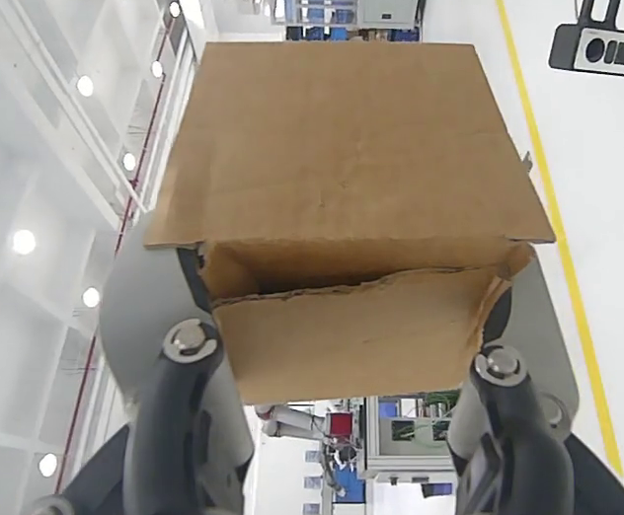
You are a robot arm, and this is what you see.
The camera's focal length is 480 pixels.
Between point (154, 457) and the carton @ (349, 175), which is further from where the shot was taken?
The carton @ (349, 175).

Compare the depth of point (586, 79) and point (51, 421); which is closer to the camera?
Point (586, 79).

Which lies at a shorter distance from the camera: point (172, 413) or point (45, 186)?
Point (172, 413).

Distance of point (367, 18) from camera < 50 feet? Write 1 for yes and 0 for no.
1

